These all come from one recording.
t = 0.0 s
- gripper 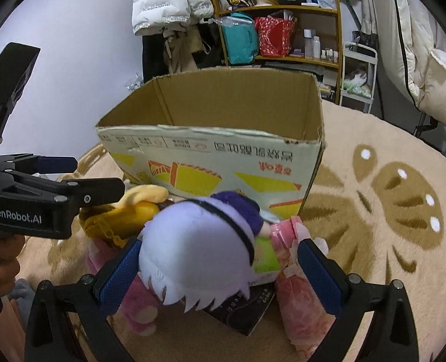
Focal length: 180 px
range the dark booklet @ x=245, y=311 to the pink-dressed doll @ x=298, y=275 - 5 cm.
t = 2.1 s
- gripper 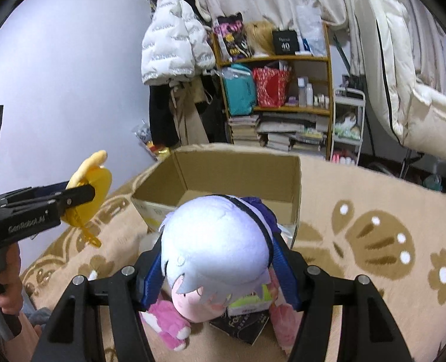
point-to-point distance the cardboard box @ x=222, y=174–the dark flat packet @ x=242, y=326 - 26 cm.
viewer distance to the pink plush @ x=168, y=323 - 16 cm.
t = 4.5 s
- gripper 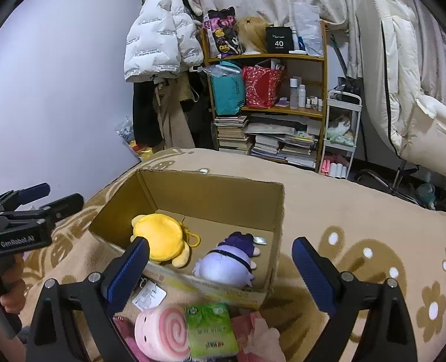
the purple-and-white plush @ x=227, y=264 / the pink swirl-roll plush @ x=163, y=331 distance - 12 cm.
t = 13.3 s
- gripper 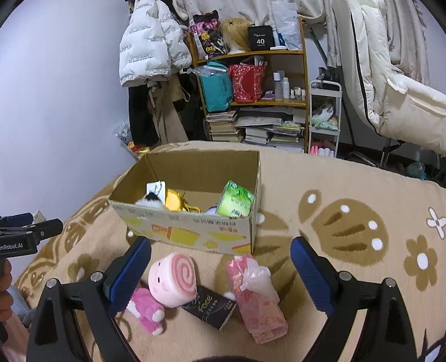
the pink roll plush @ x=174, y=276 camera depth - 21 cm.
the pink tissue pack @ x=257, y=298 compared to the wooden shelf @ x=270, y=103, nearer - The pink tissue pack.
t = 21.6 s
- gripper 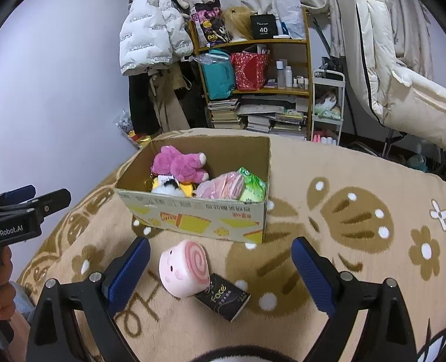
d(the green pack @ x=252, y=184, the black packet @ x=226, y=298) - 17 cm.
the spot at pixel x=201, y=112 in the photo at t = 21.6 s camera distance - 125 cm.
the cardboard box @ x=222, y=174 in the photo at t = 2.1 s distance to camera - 35 cm.
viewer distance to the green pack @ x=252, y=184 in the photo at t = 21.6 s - 27 cm.
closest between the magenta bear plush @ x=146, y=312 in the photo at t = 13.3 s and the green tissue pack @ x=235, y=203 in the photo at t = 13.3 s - The magenta bear plush.
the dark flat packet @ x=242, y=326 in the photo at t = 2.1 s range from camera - 17 cm.
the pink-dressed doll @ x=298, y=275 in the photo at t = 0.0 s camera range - 13 cm.
